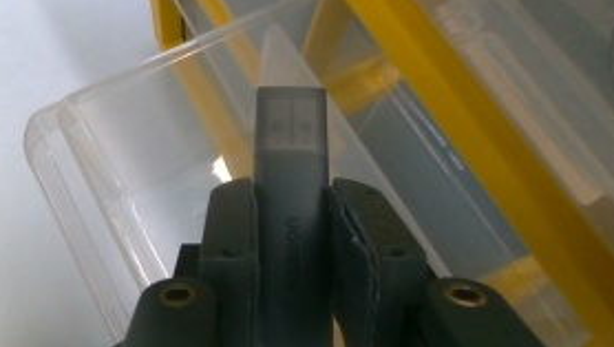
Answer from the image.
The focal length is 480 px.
Input: depth of the small dark block at (290, 224)
Give it in inches. Answer in JSON.
Output: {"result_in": 4}
Input: How far is the spot at (160, 328) located from the spot at (168, 153)? Give it in inches. Answer in JSON.
Output: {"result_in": 11}
Input: Work out how far the spot at (65, 74) is from the camera's viewpoint. Give it in inches. Answer in JSON.
Output: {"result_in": 13}
Input: What's the distance to the spot at (168, 153) from the camera position? Give it in inches. Answer in JSON.
Output: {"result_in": 13}
